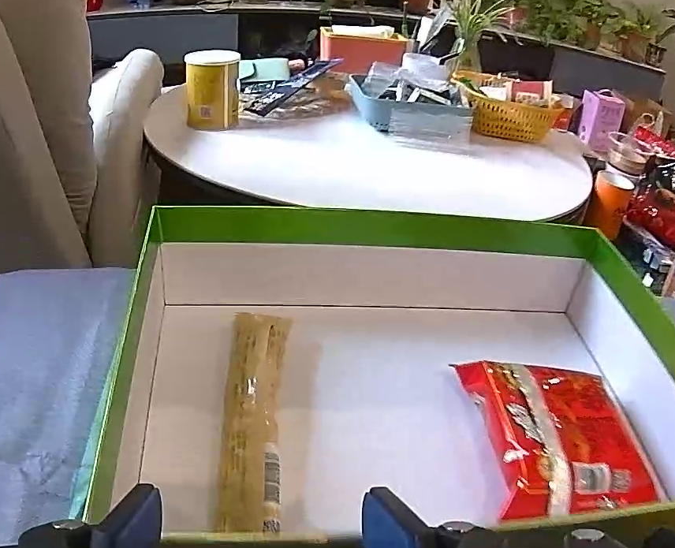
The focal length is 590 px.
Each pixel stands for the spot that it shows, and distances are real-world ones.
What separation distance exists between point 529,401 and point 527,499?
5.4 centimetres

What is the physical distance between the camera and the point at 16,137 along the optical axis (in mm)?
431

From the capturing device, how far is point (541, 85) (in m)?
0.944

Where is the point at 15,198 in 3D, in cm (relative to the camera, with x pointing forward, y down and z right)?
(47.7, -7.7, -28.6)

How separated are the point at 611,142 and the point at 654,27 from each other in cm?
197.0

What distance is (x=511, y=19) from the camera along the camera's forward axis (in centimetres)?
228.9

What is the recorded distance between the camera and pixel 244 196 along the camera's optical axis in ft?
2.284

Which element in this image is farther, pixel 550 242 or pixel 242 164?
pixel 242 164

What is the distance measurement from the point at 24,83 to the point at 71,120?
115 millimetres

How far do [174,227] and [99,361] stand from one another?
0.084 metres

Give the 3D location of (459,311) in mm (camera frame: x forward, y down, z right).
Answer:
(372, 23, 78)

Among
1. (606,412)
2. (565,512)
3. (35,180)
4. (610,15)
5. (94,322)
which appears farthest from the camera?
(610,15)

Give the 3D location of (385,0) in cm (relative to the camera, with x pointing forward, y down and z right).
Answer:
(221.3, -110.7, 22.2)

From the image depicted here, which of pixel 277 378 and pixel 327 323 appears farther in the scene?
pixel 327 323

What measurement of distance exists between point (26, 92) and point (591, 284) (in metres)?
0.464

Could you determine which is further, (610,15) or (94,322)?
(610,15)

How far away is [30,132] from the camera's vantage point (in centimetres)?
46.7

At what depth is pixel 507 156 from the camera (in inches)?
35.81

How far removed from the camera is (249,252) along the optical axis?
1.084 ft

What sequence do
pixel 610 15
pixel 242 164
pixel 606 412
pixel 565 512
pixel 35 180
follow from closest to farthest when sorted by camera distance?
pixel 565 512 → pixel 606 412 → pixel 35 180 → pixel 242 164 → pixel 610 15

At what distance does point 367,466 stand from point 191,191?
0.571m

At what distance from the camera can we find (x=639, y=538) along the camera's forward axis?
0.181 metres

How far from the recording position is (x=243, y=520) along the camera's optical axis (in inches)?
8.54
